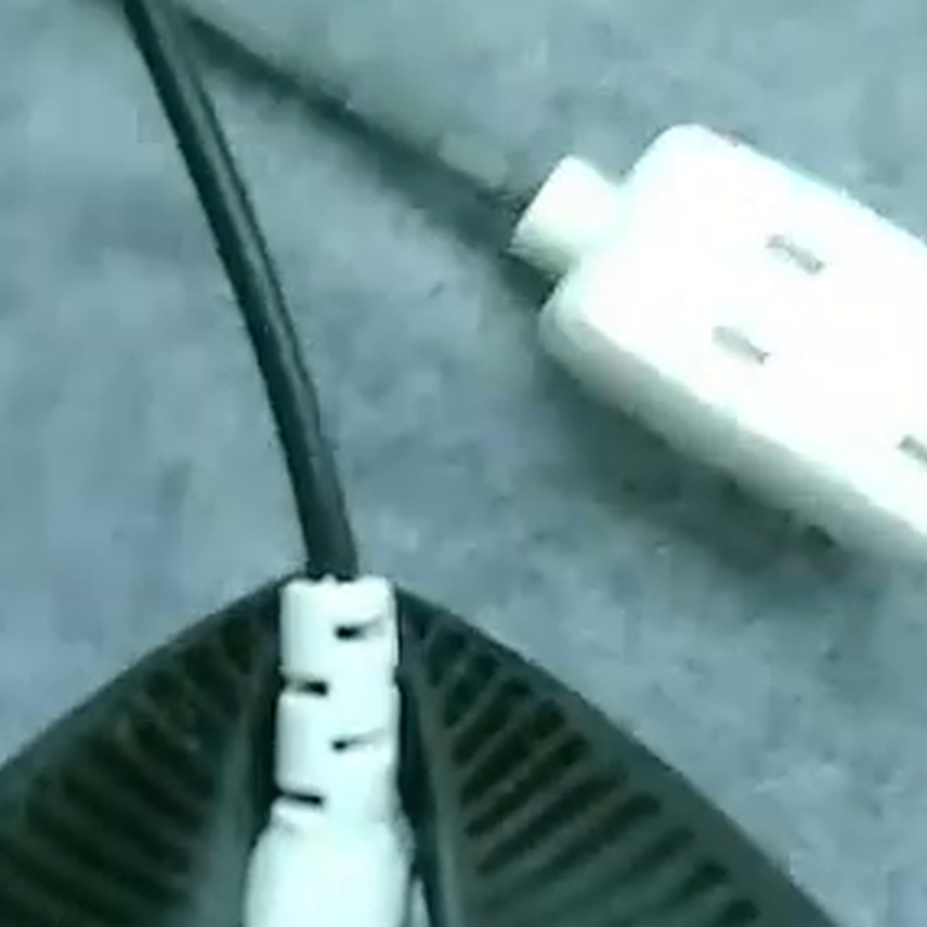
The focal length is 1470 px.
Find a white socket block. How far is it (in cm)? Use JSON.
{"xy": [801, 337], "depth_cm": 15.0}
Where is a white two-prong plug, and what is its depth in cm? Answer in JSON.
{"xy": [331, 726], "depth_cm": 11.2}
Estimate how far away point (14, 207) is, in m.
0.159
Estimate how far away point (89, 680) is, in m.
0.154
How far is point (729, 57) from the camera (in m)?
0.174
